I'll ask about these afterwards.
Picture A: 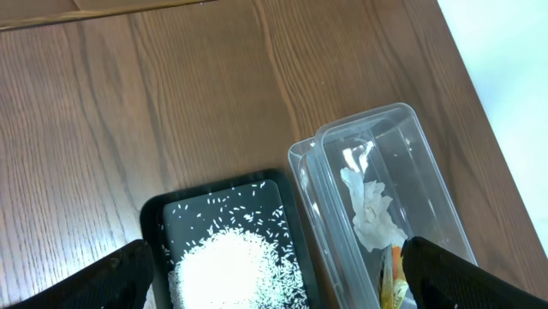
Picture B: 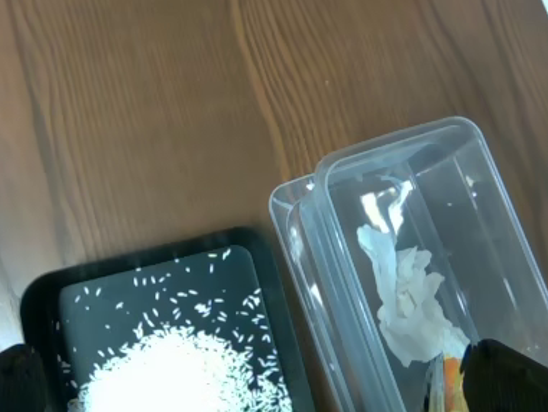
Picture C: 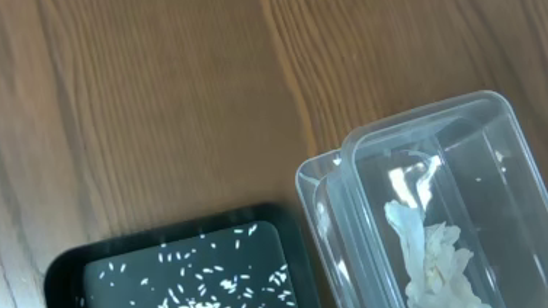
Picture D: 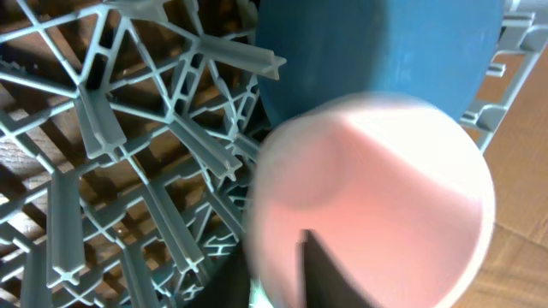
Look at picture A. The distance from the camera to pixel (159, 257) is 14.0 inches.
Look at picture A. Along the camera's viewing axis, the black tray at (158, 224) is 14.3 inches out.
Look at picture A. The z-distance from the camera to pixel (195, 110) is 16.0 inches.
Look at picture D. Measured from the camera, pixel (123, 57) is 6.4 inches away.
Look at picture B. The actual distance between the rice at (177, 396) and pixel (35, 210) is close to 7.4 inches.
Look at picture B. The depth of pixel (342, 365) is 15.6 inches.
